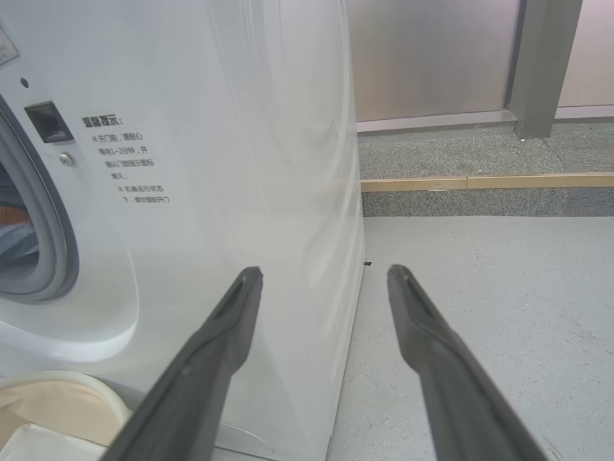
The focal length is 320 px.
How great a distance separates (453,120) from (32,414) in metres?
1.142

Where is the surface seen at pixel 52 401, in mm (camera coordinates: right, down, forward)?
(-311, 208, 386)

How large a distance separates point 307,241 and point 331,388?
23.7 cm

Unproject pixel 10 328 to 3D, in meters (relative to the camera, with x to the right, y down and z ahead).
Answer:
(-0.365, 0.121, 0.392)

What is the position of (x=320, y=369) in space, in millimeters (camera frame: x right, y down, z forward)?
(17, 167, 376)

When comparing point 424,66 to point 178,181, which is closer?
point 178,181

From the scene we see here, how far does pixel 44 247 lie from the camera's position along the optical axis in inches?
10.30

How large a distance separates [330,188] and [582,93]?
0.964 m

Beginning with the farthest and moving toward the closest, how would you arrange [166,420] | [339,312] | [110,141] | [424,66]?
[424,66]
[339,312]
[110,141]
[166,420]

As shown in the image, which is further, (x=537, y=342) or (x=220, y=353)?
(x=537, y=342)

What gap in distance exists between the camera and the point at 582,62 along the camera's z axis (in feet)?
2.627

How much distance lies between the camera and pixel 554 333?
513 millimetres

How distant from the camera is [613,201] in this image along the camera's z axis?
0.691 m

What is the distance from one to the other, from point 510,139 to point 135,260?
40.08 inches

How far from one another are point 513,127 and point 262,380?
1023 mm

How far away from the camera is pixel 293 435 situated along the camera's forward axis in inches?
12.82

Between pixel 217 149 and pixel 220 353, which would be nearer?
pixel 220 353

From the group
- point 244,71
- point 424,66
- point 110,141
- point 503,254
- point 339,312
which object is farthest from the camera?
point 424,66

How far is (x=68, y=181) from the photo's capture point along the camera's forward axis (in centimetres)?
21.1

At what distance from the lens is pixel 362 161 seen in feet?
3.005

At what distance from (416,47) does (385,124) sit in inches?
9.05

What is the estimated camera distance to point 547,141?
834mm

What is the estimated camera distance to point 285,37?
239 mm
